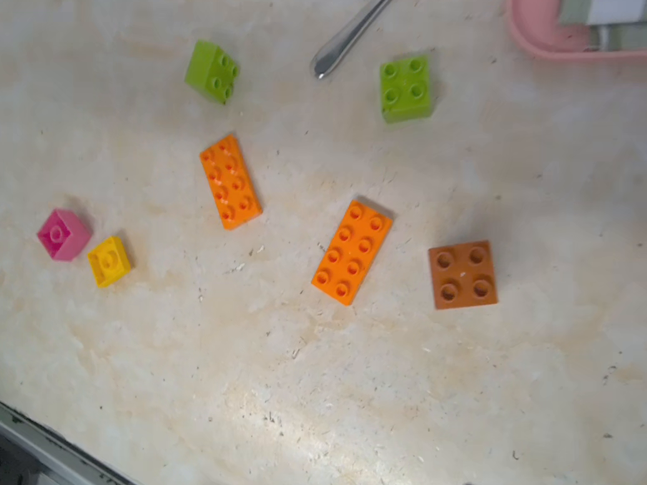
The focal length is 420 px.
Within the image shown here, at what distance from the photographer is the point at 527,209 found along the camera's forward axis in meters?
0.27

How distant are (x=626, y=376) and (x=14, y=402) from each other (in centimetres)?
50.4

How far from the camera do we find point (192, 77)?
0.32 m

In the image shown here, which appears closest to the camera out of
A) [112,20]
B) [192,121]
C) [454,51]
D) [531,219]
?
[531,219]

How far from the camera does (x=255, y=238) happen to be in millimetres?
328

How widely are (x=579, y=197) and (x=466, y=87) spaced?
0.10 meters

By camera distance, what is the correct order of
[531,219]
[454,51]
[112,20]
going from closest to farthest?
[531,219], [454,51], [112,20]

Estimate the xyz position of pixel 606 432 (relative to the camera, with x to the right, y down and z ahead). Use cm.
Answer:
(16.4, 10.3, 24.9)

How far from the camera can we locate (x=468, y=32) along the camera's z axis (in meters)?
0.29

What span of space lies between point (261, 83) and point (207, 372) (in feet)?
0.72

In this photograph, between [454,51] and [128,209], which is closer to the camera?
[454,51]

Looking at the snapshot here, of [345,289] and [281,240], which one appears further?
[281,240]

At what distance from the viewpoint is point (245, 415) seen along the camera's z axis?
0.32 metres

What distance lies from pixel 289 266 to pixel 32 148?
0.975ft

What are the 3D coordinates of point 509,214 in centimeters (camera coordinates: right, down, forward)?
(11.8, -1.6, 27.4)

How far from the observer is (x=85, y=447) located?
14.32 inches

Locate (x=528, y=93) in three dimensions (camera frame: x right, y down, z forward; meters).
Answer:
(0.128, -0.087, 0.275)

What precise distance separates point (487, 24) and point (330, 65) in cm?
10.7

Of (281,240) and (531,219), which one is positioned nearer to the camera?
(531,219)

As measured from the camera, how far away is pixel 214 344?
33.2 cm

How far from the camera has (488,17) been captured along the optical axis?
0.29 metres

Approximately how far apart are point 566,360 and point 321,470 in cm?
17.6

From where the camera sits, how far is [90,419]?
364mm
